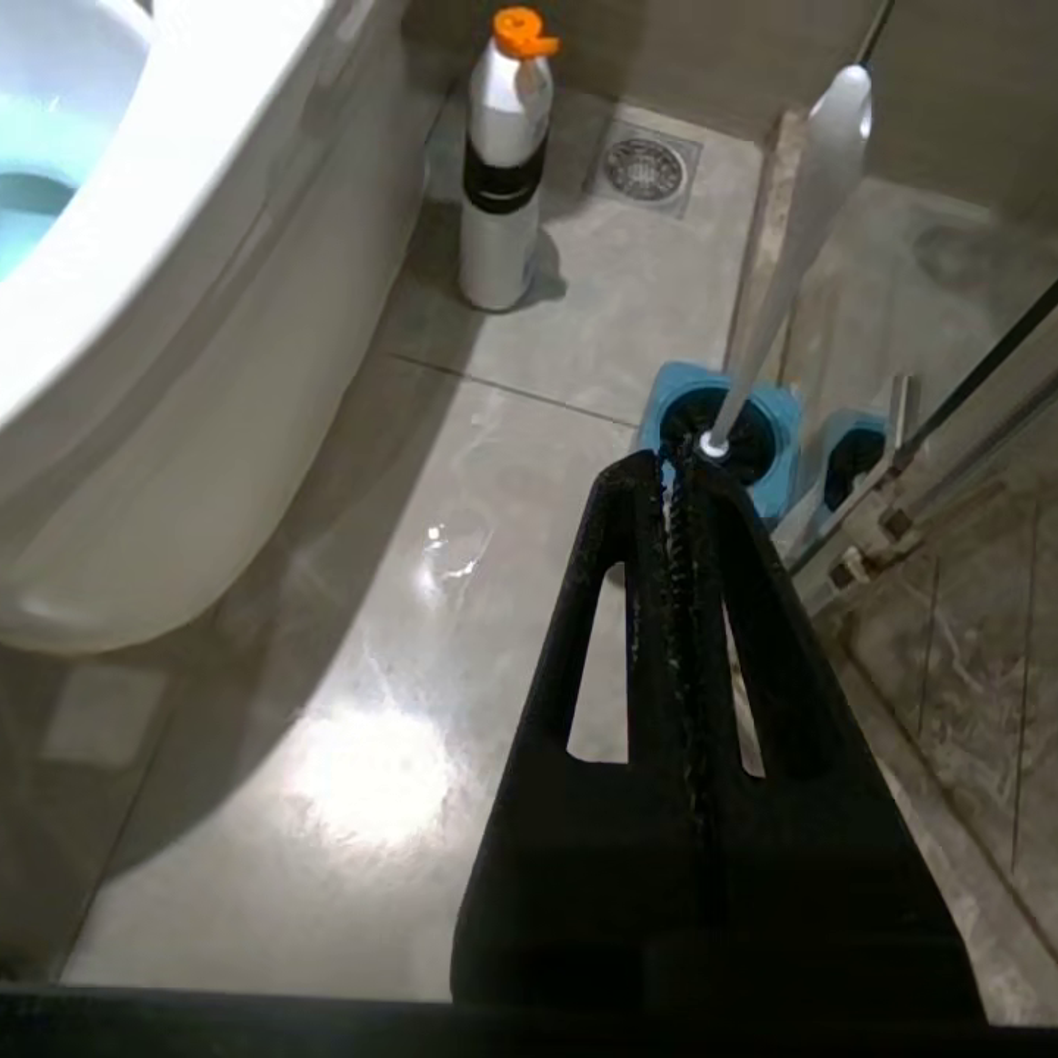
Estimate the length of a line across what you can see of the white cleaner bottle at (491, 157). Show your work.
Real size ≈ 5.8 cm
Edge pixels: (463, 154), (544, 163)
Size in pixels = √((544 - 463)² + (163 - 154)²) = 81 px
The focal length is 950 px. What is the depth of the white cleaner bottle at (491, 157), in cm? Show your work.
Distance = focal length · real size / size in pixels = 950 · 5.8 / 81 = 68.0 cm
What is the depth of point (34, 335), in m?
0.33
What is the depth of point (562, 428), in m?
0.81
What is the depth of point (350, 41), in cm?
44.4
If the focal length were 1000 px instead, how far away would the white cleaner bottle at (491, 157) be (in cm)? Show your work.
Distance = focal length · real size / size in pixels = 1000 · 5.8 / 81 = 71.6 cm
